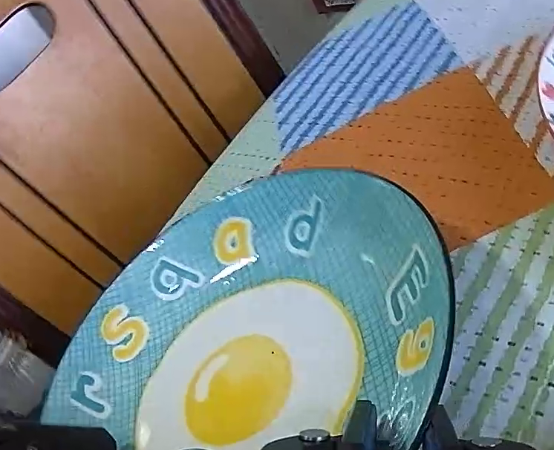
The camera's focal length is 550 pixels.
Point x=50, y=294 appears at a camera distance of 48cm.
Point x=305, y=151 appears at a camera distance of 32cm.
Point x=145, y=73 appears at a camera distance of 52cm.
